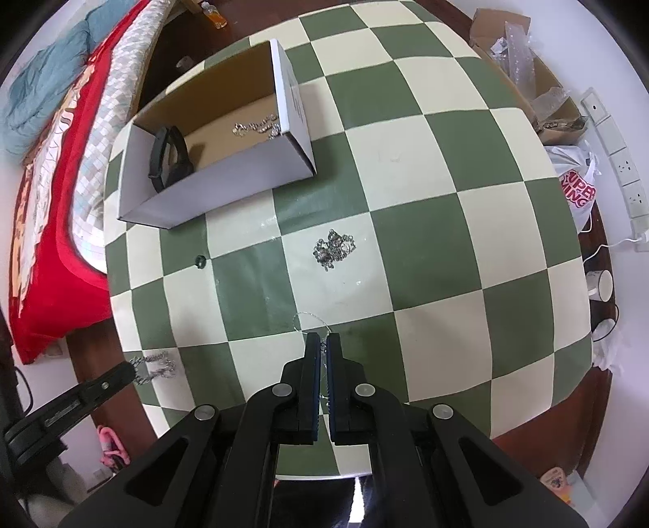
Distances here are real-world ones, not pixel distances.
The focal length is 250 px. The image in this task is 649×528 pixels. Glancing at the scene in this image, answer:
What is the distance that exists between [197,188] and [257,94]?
0.427 feet

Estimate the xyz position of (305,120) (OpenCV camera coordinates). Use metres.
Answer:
(-0.016, -0.145, 0.200)

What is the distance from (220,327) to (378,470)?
8.15 inches

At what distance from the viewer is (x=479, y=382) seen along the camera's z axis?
0.557 ft

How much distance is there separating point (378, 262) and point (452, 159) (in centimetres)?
11.2

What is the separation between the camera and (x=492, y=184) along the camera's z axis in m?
0.168

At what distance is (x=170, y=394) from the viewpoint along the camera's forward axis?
0.796 feet

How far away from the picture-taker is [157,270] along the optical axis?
243mm

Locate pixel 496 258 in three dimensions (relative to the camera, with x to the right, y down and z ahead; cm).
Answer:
(14.2, -1.4, 16.8)

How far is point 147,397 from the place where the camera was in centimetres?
25.5

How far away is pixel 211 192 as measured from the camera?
0.187m

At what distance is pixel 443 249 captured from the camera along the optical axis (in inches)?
7.05

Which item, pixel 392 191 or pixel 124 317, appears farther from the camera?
pixel 124 317

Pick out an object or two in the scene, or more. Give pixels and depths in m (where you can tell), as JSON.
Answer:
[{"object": "black band", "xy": [166, 161]}, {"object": "open cardboard box", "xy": [227, 190], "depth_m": 0.192}, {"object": "thin silver necklace", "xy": [308, 319]}, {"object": "dark ring", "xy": [199, 261]}, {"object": "bracelet", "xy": [156, 365]}, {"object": "silver chain", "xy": [257, 126]}]

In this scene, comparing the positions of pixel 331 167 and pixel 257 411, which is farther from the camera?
pixel 331 167

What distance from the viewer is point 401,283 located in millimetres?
187

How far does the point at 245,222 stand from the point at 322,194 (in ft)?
0.243
